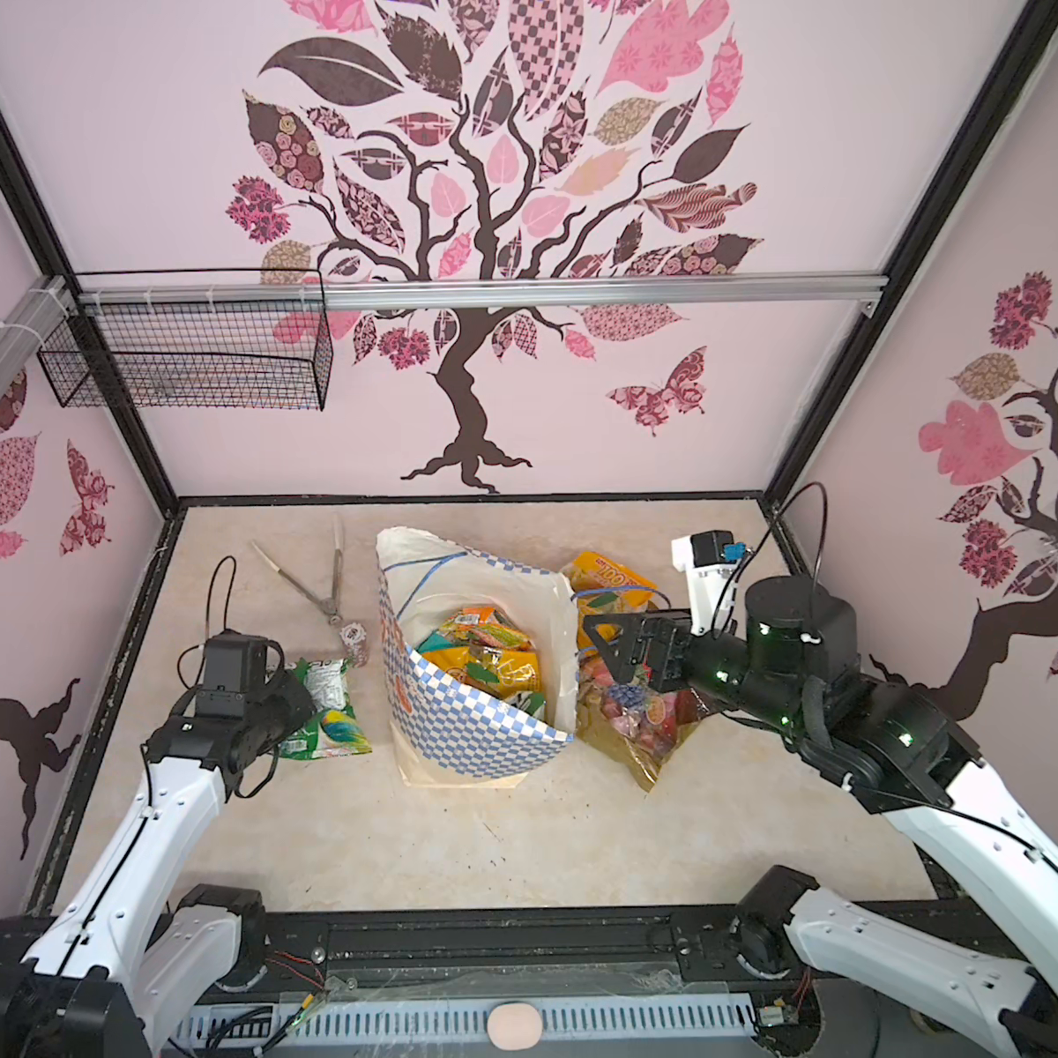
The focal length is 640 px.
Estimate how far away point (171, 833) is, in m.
0.50
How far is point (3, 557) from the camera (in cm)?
82.5
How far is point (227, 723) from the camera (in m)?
0.60
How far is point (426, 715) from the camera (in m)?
0.77
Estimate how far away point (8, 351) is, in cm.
77.9
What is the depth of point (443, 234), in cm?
89.8
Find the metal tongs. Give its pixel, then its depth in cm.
(333, 614), 105.7 cm
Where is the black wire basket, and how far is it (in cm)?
(171, 357), 124.1 cm
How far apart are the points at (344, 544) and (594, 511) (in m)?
0.48
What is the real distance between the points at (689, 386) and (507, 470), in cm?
35.6
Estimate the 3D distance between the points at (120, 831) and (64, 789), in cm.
55.9
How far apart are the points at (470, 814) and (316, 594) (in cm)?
44.4
